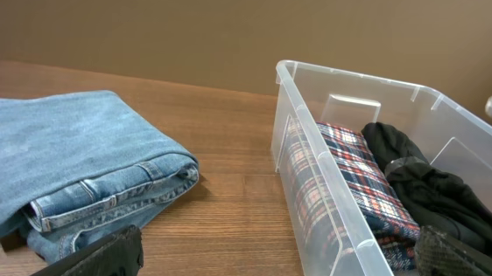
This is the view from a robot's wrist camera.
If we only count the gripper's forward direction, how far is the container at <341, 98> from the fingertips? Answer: 35.5 centimetres in the pointing direction.
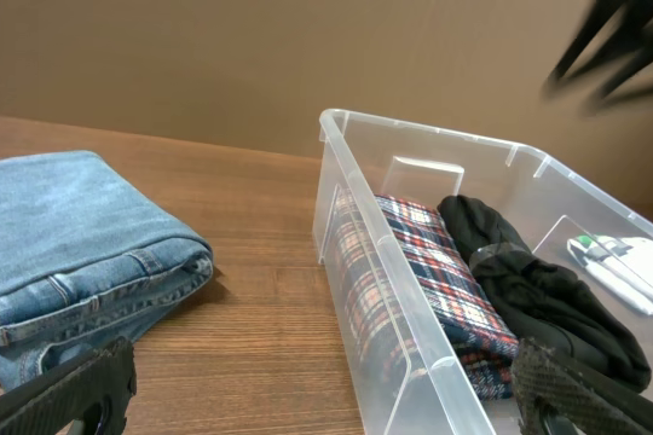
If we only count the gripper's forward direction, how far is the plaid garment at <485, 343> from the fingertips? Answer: 14.3 centimetres in the pointing direction.
